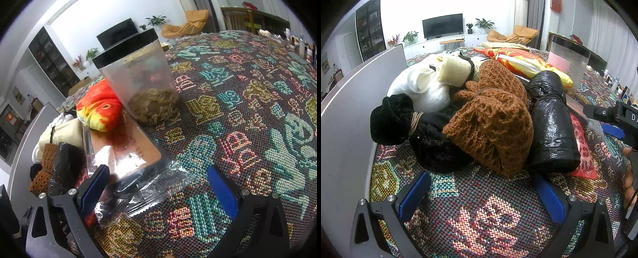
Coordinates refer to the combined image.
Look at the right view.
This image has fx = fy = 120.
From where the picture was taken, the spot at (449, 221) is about 93 mm away.
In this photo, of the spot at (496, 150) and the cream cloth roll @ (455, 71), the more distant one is the cream cloth roll @ (455, 71).
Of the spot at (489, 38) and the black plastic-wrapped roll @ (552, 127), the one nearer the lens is the black plastic-wrapped roll @ (552, 127).
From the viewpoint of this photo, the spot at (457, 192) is 112 mm away.
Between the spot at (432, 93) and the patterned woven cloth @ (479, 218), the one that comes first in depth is the patterned woven cloth @ (479, 218).
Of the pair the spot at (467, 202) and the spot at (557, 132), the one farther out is the spot at (467, 202).
